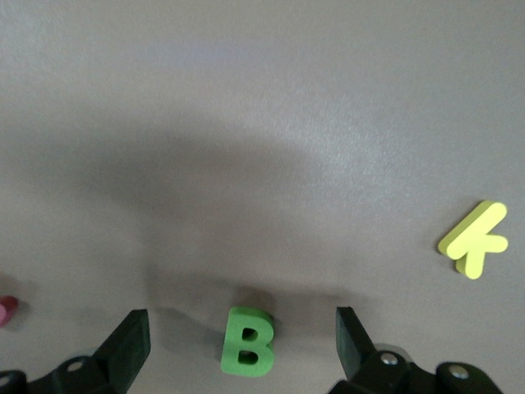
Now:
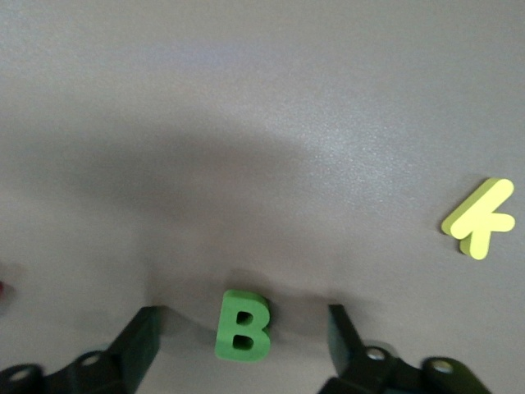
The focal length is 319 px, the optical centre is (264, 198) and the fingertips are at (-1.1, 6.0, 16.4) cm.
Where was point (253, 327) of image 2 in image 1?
[258, 343]
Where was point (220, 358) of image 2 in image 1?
[226, 372]
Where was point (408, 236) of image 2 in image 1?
[406, 255]
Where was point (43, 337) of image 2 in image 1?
[51, 346]
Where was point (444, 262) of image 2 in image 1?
[440, 280]
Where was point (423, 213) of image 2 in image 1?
[421, 234]
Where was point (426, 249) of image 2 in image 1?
[423, 268]
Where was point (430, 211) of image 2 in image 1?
[427, 232]
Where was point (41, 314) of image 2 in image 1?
[49, 323]
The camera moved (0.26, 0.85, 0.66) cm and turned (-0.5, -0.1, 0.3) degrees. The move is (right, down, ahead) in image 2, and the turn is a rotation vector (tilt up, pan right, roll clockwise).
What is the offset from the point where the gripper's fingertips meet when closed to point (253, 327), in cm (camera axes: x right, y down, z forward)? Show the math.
Match in image 1: (258, 343)
Lens distortion: small
Corrected for the turn = (258, 343) rotated by (0.5, 0.1, -0.3) degrees = (259, 340)
Disparity in y = 340 - 327 = 13 px
Pixels from centre = 340 - 198 = 142 px
Depth = (focal length * move down - pixels from centre * move ahead) / disparity = (319 * 0.85 - 142 * 0.66) / 13 = (271.15 - 93.72) / 13 = 177.43 / 13 = 13.6 cm
Right of the camera = (x - centre x) * depth / focal length = (253 - 264) * 13.6 / 319 = -0.5 cm
Down from the camera = (y - centre y) * depth / focal length = (327 - 198) * 13.6 / 319 = 5.5 cm
Offset = (right, down, depth) - fingertips = (-0.5, 5.5, 13.6) - (-1.1, 6.0, 16.4) = (0.6, -0.5, -2.8) cm
Would the fingertips close on that exact spot? maybe
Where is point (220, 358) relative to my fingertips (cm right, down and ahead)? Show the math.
Match in image 1: (226, 372)
Lens distortion: small
Corrected for the turn = (226, 372) rotated by (0.5, 0.1, -0.3) degrees = (228, 369)
Disparity in y = 369 - 358 = 11 px
Pixels from centre = 369 - 198 = 171 px
Depth = (focal length * move down - pixels from centre * move ahead) / disparity = (319 * 0.85 - 171 * 0.66) / 11 = (271.15 - 112.86) / 11 = 158.29 / 11 = 14.4 cm
Right of the camera = (x - centre x) * depth / focal length = (220 - 264) * 14.4 / 319 = -2.0 cm
Down from the camera = (y - centre y) * depth / focal length = (358 - 198) * 14.4 / 319 = 7.2 cm
Offset = (right, down, depth) - fingertips = (-2.0, 7.2, 14.4) - (-1.1, 6.0, 16.4) = (-0.9, 1.2, -2.0) cm
Would the fingertips close on that exact spot? maybe
